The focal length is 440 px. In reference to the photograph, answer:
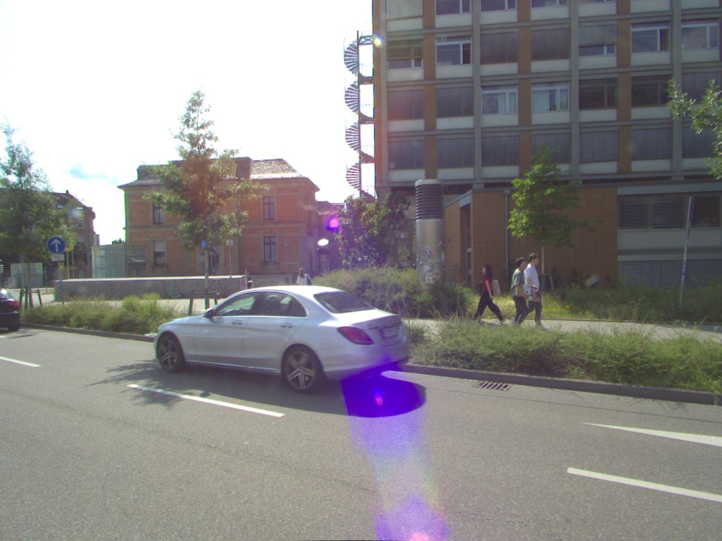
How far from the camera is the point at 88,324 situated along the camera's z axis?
14250mm

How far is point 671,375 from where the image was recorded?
6024 millimetres

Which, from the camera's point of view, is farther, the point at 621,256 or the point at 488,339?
the point at 621,256

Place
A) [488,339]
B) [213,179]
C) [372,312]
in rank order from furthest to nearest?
[213,179], [488,339], [372,312]

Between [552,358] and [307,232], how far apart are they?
41.6 metres

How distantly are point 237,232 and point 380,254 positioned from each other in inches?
814

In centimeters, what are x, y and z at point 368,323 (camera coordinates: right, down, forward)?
(9, 67, 575)

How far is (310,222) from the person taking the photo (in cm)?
4909

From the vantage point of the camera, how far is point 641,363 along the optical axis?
612cm

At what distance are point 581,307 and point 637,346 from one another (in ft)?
25.5

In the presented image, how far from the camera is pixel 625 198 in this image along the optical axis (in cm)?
2045

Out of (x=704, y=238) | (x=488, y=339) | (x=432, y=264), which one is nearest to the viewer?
(x=488, y=339)

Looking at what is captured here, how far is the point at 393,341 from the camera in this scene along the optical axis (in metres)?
5.81

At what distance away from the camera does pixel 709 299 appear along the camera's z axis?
12371 mm

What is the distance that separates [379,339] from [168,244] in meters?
46.8

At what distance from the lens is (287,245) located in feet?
130

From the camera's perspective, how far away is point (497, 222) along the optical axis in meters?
21.0

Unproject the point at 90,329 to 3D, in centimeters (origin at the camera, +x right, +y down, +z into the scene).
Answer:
(-812, 172, 1308)

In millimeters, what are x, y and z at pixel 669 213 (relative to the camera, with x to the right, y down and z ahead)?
(13742, -2431, 20167)

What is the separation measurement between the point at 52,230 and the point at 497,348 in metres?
18.4

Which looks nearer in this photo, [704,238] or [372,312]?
[372,312]

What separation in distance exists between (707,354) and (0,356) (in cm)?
1258

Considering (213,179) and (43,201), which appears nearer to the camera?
(213,179)
